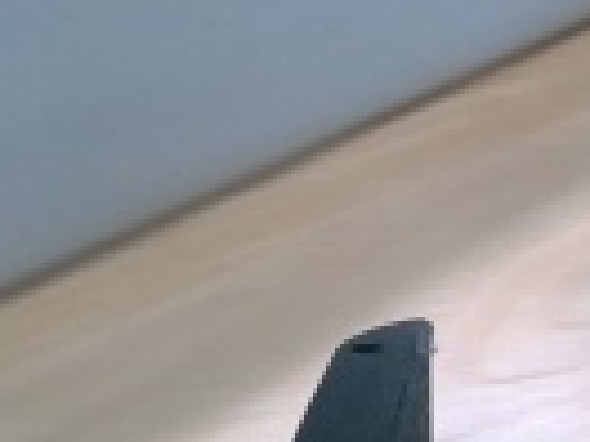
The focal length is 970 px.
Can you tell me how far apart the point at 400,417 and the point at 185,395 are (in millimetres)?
86

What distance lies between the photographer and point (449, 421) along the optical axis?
0.15 m

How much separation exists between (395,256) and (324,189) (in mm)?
23

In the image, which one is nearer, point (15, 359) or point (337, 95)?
point (15, 359)

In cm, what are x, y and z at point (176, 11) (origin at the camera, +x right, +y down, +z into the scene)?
(-1.7, -3.2, 16.5)

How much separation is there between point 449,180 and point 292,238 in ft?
0.12

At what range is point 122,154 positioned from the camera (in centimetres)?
17.5

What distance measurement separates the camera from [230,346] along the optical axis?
0.552ft

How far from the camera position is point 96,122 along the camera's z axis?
6.65 inches

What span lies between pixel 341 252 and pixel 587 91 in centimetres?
7.6

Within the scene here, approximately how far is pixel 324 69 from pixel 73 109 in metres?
0.05

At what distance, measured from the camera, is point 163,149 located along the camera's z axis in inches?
7.09

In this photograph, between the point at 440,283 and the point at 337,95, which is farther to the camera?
the point at 337,95

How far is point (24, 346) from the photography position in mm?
170

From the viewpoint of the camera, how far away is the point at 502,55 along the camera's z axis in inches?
8.73

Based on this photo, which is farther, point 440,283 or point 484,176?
point 484,176

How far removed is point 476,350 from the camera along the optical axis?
165 millimetres

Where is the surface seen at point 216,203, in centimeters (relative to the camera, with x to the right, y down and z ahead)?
(-1.4, -0.3, 19.5)

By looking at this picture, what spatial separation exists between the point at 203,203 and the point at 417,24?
55mm

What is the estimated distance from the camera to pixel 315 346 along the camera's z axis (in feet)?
0.55

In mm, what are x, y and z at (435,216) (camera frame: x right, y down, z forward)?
(28, -1, 191)
